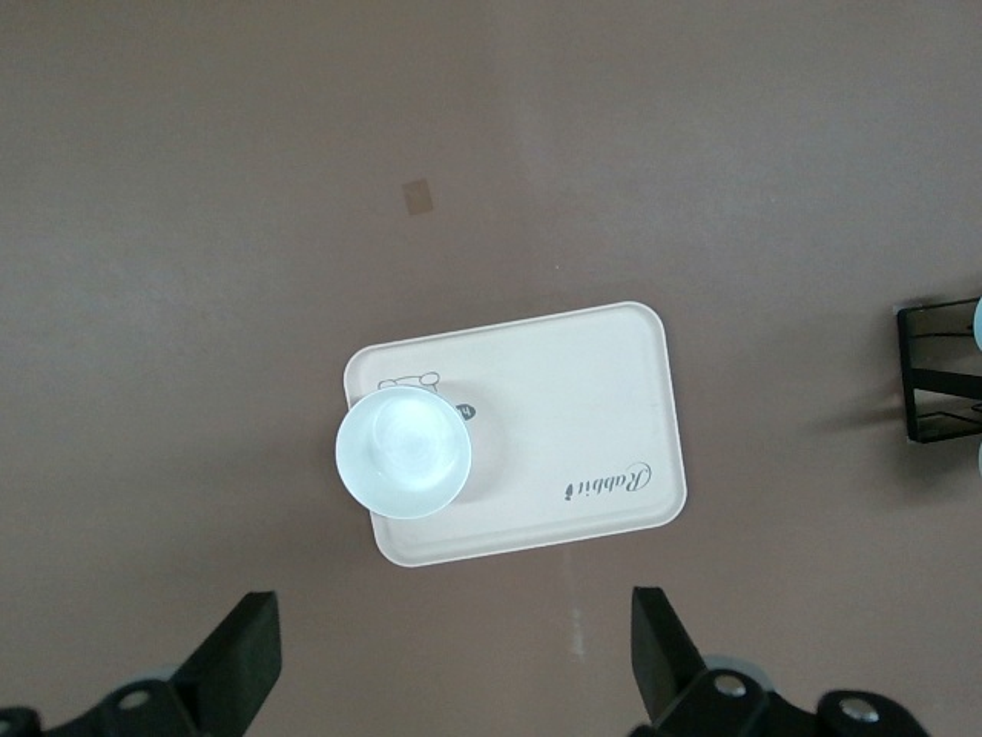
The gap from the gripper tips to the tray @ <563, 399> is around 416 millimetres.
